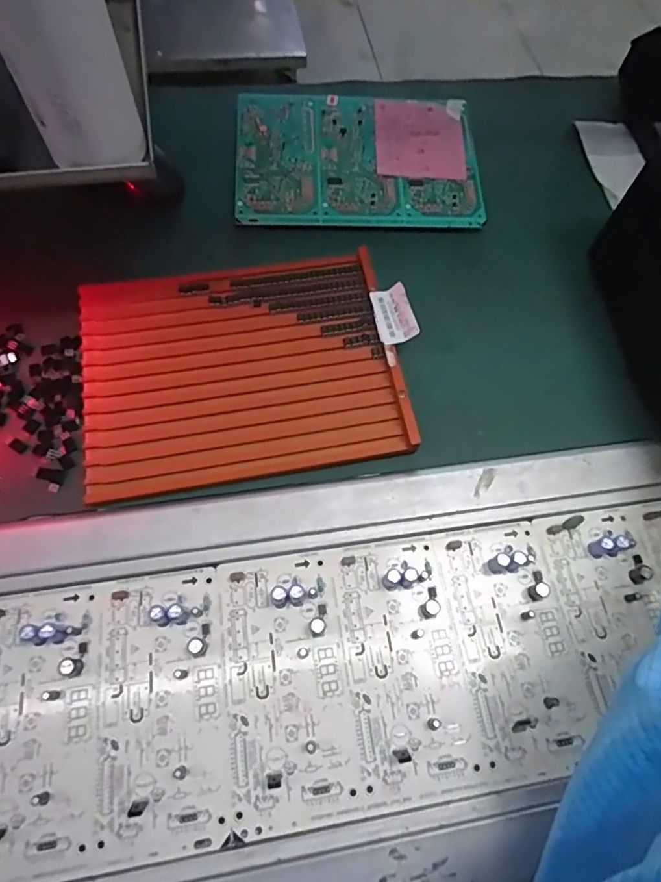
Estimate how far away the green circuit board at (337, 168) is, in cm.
48.3
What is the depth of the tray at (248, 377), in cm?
40.8
